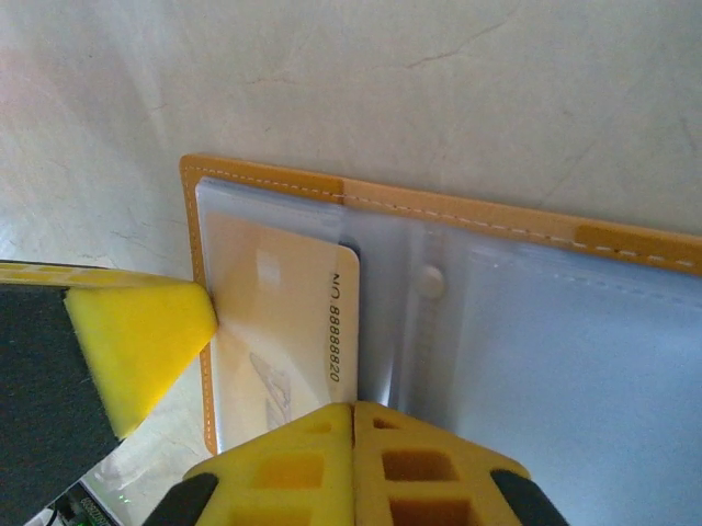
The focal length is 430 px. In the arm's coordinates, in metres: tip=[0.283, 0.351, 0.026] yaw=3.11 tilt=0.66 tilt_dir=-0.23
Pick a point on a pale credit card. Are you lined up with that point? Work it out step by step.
Pale credit card: at (275, 329)
Spot straight below the gripper: (380, 402)
Offset right in the image ~ -0.031 m
Offset up in the image ~ 0.011 m
Image right, in the arm's axes = (cos(yaw), sin(yaw)) = (cos(3.11), sin(3.11)) = (-1.000, 0.032)
Image up, in the arm's axes = (-sin(yaw), cos(yaw)) = (-0.032, -1.000)
Move = offset right * image right + offset up * image up = -0.031 * (-1.000, 0.032) + 0.011 * (-0.032, -1.000) = (0.031, -0.012) m
Goal = tip + move = (0.283, 0.351) + (0.031, -0.012) = (0.314, 0.339) m
Distance to move = sqrt(0.031**2 + (-0.012)**2) = 0.033 m
Lined up (within 0.02 m)? 0.033 >= 0.02, so no
